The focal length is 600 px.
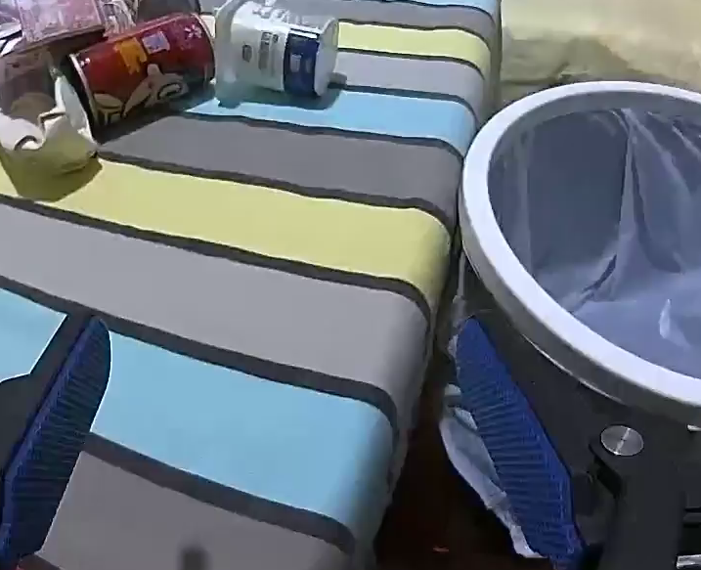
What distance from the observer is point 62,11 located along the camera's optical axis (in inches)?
11.21

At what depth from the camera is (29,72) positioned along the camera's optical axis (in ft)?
0.975

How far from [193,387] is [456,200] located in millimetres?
153

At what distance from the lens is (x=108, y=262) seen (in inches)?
9.86

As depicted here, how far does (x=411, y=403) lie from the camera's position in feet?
0.742

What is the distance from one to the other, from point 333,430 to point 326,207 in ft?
0.379

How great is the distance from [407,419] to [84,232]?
16.9 centimetres

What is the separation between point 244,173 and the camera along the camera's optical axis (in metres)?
0.295

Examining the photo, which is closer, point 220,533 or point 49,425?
point 49,425

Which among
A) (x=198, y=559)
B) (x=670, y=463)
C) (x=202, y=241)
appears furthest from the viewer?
(x=202, y=241)

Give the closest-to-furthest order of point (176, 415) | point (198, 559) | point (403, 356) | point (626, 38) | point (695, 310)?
point (198, 559) → point (176, 415) → point (403, 356) → point (695, 310) → point (626, 38)

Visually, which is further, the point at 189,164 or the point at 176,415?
the point at 189,164

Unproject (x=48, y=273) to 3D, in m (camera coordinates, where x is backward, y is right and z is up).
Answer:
(-0.245, -0.133, 0.001)

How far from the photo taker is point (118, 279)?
0.802 ft

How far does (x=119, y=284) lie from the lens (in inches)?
9.54

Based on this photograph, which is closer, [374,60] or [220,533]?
[220,533]

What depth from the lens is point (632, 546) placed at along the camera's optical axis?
6.4 cm

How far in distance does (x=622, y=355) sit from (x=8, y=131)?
30.6 cm

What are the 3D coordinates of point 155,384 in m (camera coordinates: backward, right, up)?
(-0.208, -0.069, -0.038)

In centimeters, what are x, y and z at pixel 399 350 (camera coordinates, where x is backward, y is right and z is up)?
(-22.3, 1.8, -2.4)

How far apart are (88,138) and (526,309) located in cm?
22.9

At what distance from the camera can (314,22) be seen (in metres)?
0.318

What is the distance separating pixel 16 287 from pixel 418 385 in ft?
0.578
